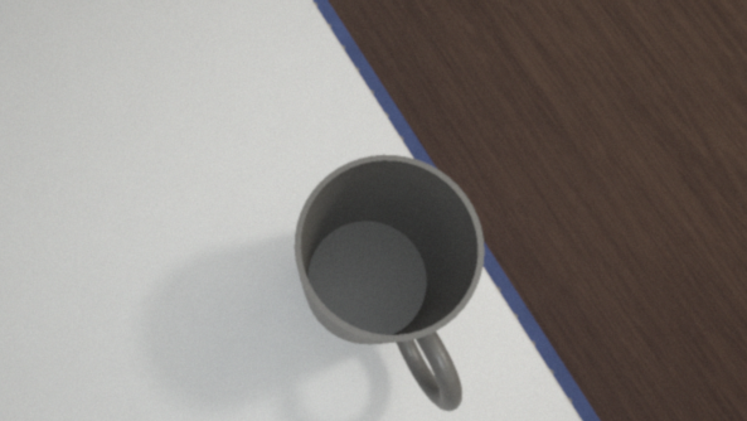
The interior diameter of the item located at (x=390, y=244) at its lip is 7.6 cm.
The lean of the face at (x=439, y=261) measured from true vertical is 1°.
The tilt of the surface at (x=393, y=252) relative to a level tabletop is 0°.
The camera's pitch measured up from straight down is 17°.
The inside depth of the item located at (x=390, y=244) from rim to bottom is 10.0 cm.
